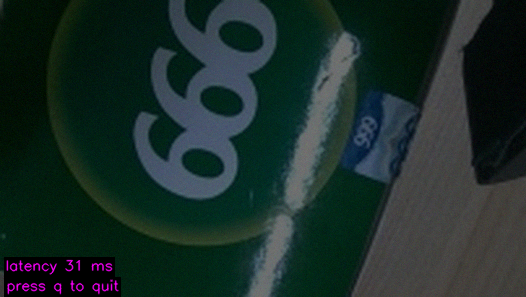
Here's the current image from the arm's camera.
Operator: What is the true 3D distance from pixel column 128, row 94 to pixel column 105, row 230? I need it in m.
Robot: Roughly 0.025 m.
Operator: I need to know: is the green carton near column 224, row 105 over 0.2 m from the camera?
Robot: No.
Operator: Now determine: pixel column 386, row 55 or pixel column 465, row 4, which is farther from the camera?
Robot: Pixel column 465, row 4.
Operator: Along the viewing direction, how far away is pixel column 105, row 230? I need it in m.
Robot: Roughly 0.103 m.
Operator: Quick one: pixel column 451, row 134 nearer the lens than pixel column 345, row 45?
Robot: No.
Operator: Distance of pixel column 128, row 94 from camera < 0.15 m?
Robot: Yes.
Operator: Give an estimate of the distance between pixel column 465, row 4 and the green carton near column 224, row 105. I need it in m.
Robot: Roughly 0.109 m.
